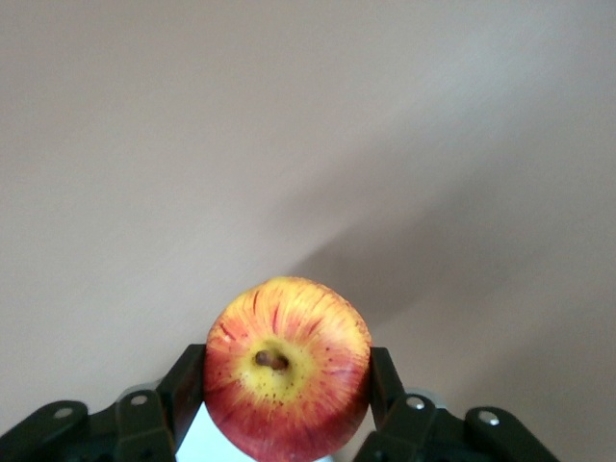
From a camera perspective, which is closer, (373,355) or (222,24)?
(373,355)

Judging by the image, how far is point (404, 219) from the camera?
0.284 metres

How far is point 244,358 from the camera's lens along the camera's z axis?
137 mm

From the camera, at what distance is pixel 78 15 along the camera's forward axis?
0.280 metres

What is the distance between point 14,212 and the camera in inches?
11.00

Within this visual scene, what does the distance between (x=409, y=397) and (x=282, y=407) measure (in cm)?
4.4

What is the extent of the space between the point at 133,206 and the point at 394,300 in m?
0.210

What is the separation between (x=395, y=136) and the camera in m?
0.284

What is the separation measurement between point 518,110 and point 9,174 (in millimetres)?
392

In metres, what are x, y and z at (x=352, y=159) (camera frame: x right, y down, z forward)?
(0.032, -0.058, 0.284)

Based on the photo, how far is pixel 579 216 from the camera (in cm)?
28.7

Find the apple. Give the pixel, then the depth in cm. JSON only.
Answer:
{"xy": [288, 368], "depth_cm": 13.6}

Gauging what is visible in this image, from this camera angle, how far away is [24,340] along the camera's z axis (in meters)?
0.280

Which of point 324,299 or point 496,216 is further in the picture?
point 496,216

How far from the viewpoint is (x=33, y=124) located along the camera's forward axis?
28.0 centimetres

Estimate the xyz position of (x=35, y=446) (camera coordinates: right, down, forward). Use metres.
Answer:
(-0.068, 0.052, 0.091)

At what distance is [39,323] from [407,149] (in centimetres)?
30.9
